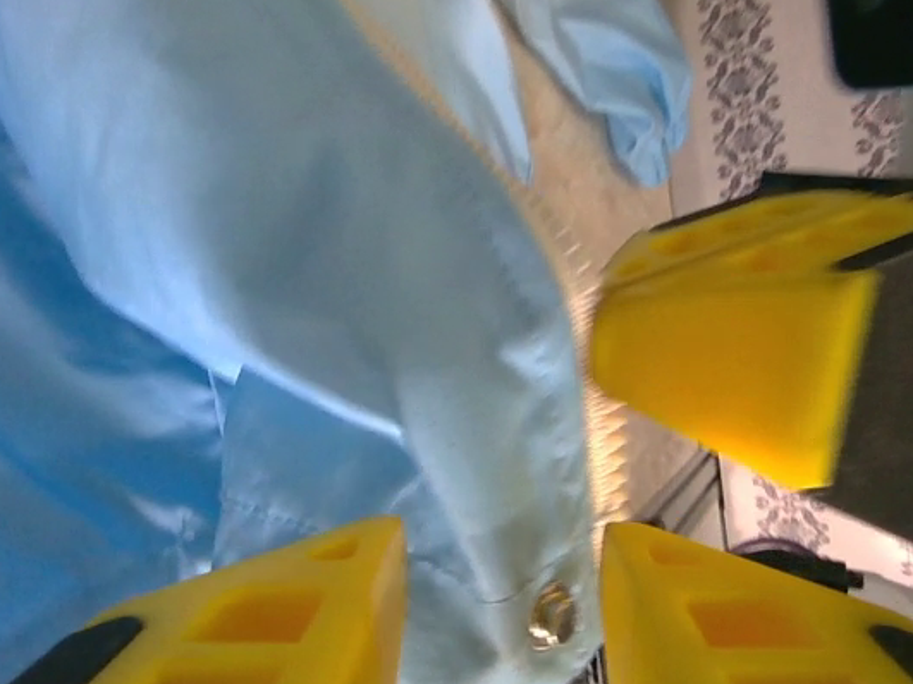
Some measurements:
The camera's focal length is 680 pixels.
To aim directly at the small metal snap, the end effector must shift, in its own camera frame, down.
